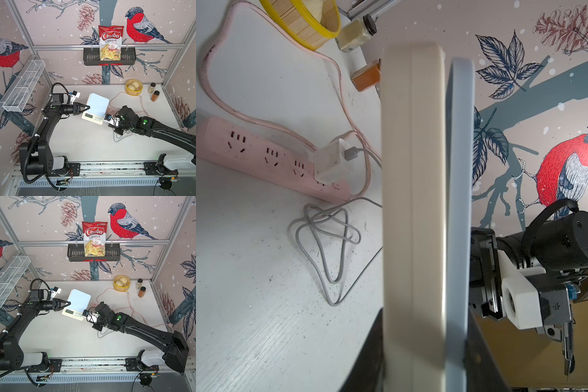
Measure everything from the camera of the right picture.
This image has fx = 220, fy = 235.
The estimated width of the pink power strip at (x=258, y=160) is 49 millimeters.
